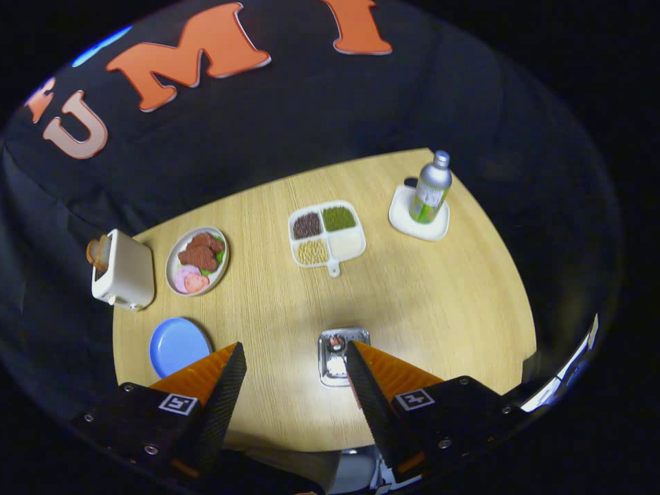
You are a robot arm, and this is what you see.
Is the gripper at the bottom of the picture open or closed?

Open

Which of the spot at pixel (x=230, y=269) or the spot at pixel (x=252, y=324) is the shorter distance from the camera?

the spot at pixel (x=252, y=324)

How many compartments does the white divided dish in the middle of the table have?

Four

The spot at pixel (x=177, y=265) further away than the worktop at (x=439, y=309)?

yes

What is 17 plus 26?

43

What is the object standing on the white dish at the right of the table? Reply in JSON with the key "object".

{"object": "bottle"}

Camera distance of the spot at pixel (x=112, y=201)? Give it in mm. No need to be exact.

489 mm

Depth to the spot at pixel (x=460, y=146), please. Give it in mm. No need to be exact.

573 mm

